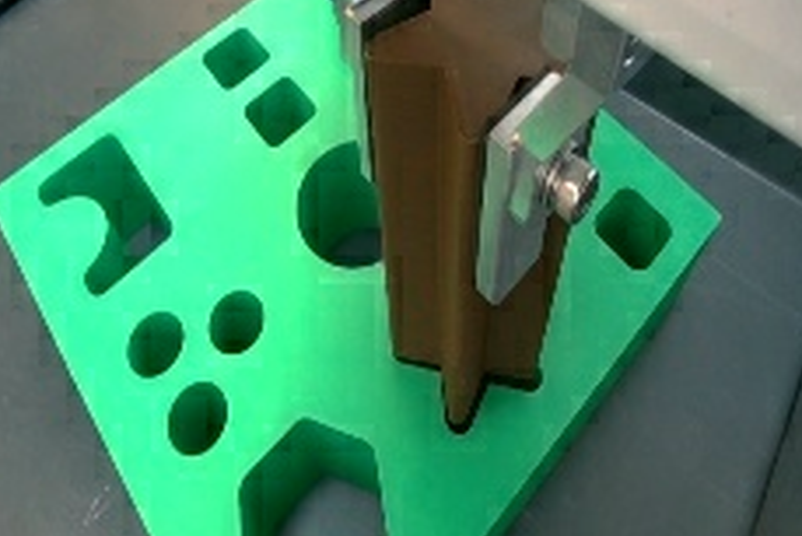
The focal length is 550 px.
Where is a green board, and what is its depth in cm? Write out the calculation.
Pixel: (176, 243)
Edges: (50, 148), (521, 501)
Span in the image = sqrt((521 - 50)**2 + (501 - 148)**2) = 589 px
Physical span ~ 24.0 cm
Distance = focal length * physical span / span in the image = 550 * 24.0 / 589 = 22.4 cm
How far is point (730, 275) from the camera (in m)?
0.278
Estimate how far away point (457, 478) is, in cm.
19.0
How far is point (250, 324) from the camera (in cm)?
23.3
